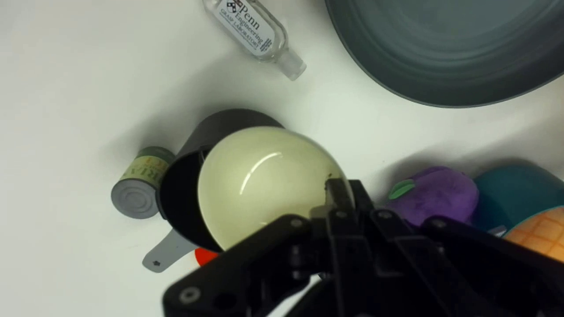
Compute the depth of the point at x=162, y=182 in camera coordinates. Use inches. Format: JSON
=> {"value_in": 9.8}
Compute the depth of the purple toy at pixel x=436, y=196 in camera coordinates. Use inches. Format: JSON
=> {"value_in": 12.0}
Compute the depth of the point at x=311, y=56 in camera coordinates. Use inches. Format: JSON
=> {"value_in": 11.3}
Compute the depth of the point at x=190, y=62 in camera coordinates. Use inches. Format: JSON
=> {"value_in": 11.3}
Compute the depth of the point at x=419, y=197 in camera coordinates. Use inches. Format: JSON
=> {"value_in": 12.2}
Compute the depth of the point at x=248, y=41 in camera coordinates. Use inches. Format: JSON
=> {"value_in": 10.2}
